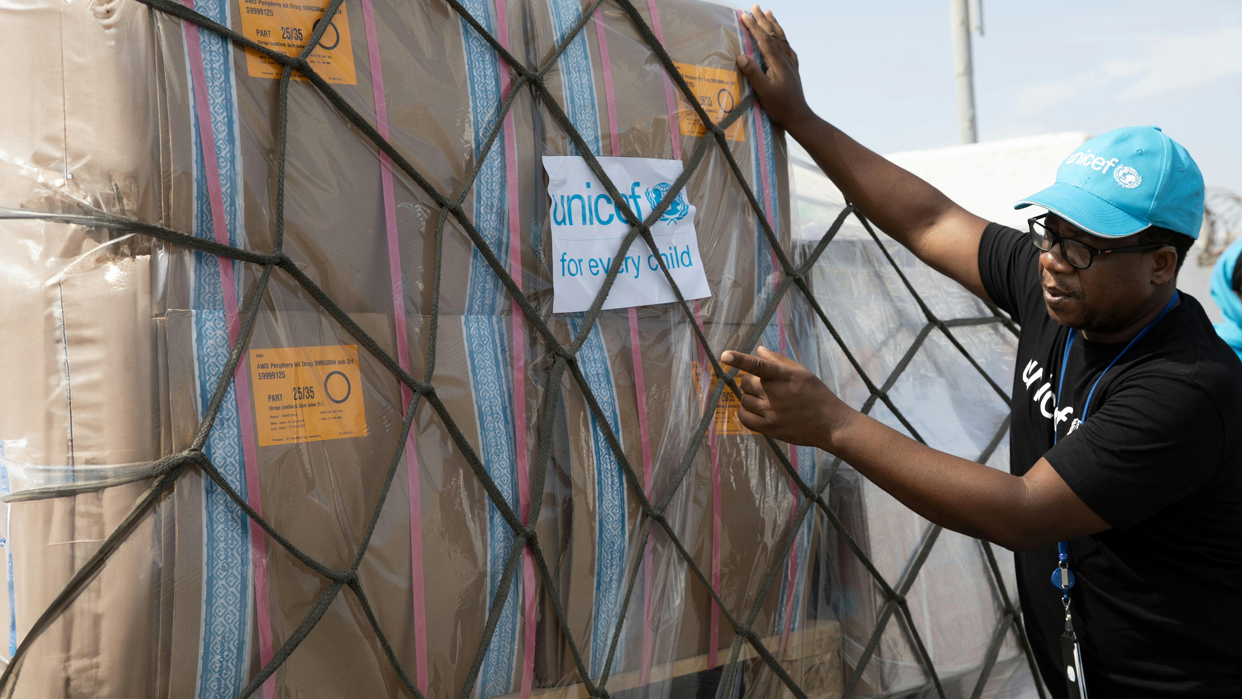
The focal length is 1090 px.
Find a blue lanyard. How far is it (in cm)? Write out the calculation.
Location: (1062, 546)
Edge pixels: (1062, 601), (1174, 290)
Span in the image = √((1174 − 1062)² + (601 − 290)²) = 331 px
Real span ≈ 46.7 cm
Depth = focal length × real span / span in the image = 1090 × 46.7 / 331 = 153.8 cm
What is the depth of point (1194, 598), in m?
1.482
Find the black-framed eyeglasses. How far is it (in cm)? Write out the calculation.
Location: (1072, 245)
Edge pixels: (1031, 236), (1163, 246)
Span in the image = √((1163 − 1031)² + (246 − 236)²) = 132 px
Real span ≈ 17.8 cm
Depth = focal length × real span / span in the image = 1090 × 17.8 / 132 = 147.0 cm
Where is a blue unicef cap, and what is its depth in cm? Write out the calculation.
Location: (1128, 185)
Edge pixels: (1014, 205), (1202, 183)
Span in the image = √((1202 − 1014)² + (205 − 183)²) = 189 px
Real span ≈ 25.2 cm
Depth = focal length × real span / span in the image = 1090 × 25.2 / 189 = 145.3 cm
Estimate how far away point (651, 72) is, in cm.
157.6
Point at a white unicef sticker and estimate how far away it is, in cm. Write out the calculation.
Location: (607, 229)
Edge pixels: (543, 161), (704, 297)
Span in the image = √((704 − 543)² + (297 − 161)²) = 211 px
Real span ≈ 29.0 cm
Depth = focal length × real span / span in the image = 1090 × 29.0 / 211 = 149.8 cm
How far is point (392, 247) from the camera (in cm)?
132.7
